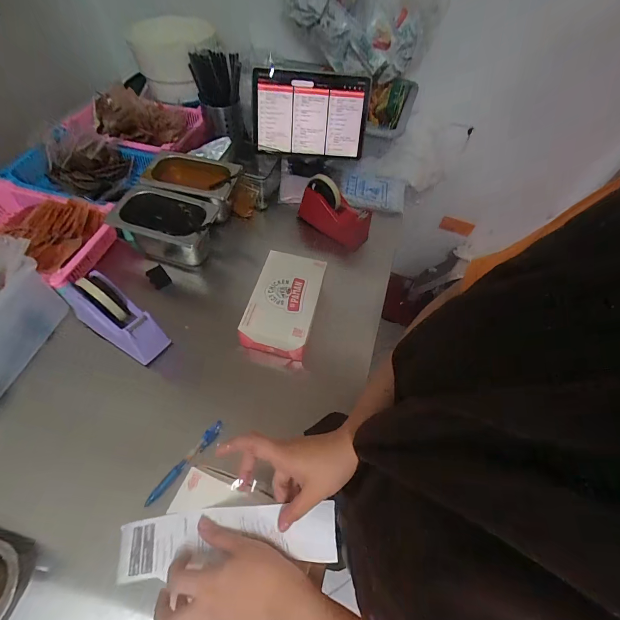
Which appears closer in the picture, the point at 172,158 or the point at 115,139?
the point at 172,158

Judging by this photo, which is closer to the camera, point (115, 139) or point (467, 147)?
point (115, 139)

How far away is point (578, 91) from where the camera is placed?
1029 mm

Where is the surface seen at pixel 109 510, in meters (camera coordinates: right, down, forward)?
(-0.352, 0.351, 0.591)

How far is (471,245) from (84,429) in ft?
4.41

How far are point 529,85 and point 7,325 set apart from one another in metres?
1.41

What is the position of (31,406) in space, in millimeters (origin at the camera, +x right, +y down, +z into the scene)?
(-456, 158, 552)

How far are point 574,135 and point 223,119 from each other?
3.759ft

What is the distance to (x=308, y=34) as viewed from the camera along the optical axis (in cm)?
89.6

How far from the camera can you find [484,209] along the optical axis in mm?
1219

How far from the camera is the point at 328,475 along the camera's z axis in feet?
1.12

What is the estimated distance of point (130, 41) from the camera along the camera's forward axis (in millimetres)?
856

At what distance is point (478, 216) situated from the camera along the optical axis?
4.045 ft

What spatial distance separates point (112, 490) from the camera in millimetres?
607

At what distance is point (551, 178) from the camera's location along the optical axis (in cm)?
121.2

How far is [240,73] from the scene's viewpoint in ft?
2.33

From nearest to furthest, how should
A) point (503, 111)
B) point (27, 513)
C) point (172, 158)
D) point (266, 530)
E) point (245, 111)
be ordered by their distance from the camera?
point (266, 530)
point (27, 513)
point (172, 158)
point (245, 111)
point (503, 111)

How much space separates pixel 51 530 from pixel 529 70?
1.53 meters

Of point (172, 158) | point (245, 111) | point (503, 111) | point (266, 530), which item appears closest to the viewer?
point (266, 530)

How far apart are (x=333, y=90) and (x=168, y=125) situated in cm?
43.1

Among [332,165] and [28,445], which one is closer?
[28,445]

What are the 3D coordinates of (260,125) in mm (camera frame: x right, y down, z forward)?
(-110, -408, 748)

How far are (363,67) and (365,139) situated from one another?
210 millimetres
